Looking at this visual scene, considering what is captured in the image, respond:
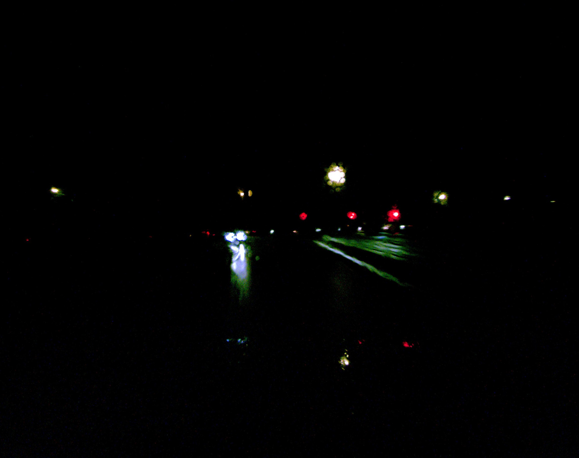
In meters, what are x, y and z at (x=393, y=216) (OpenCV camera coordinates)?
(19.27, -2.74, 38.06)

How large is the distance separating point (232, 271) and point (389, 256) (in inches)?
235

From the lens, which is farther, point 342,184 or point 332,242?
point 342,184

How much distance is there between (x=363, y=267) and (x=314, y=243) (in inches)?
447

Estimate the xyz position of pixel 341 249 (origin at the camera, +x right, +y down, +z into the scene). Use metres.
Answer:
(2.99, 1.05, 11.84)

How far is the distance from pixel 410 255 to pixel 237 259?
903 centimetres

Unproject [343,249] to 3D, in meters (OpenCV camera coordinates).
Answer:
(3.09, 1.07, 11.85)

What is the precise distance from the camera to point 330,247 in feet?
44.8

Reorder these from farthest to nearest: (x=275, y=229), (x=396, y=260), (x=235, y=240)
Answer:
(x=275, y=229), (x=235, y=240), (x=396, y=260)

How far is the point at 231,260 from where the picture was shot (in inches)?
455

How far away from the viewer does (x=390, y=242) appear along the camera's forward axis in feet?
19.5

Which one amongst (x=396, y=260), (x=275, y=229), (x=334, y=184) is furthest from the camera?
(x=275, y=229)

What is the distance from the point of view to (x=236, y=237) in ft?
80.7

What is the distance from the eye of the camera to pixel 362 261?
8.23 m

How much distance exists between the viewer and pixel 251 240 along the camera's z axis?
2763 centimetres

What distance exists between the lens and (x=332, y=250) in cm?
1262

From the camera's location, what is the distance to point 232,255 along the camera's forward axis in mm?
13117

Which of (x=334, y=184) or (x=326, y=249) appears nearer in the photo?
(x=326, y=249)

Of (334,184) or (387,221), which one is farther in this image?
(334,184)

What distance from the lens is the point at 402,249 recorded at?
548cm

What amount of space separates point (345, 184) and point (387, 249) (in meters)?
11.4

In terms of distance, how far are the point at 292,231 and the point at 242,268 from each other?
6262cm

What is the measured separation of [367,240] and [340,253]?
11.1ft
